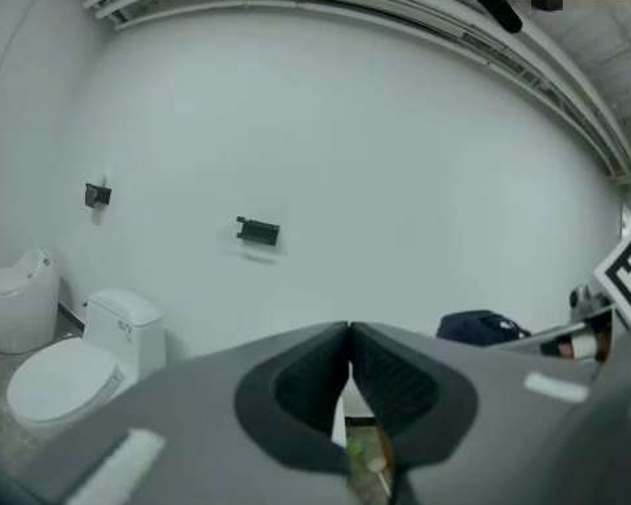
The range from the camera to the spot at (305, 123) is 33.0 inches.
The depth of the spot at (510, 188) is 32.0 inches.
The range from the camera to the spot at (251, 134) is 33.6 inches.
